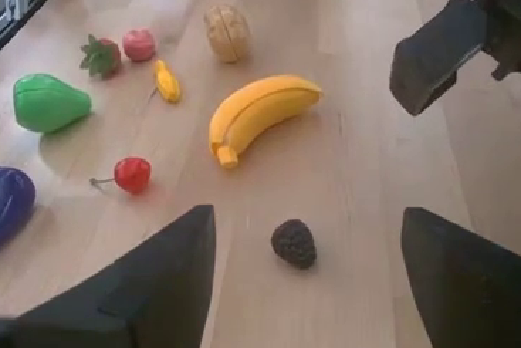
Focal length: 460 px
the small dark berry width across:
3 centimeters
